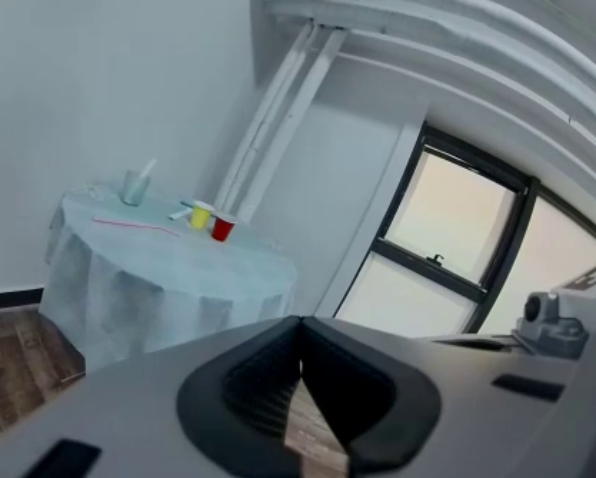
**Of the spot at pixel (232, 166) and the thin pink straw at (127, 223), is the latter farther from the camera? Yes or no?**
no

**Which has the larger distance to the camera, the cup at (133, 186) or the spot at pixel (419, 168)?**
the spot at pixel (419, 168)

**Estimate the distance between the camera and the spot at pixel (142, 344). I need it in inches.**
around 14.6 inches

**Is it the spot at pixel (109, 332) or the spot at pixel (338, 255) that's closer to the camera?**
the spot at pixel (109, 332)

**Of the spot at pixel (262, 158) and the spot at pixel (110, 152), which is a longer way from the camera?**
the spot at pixel (262, 158)

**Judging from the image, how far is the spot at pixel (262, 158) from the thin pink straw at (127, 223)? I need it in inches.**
around 31.7 inches

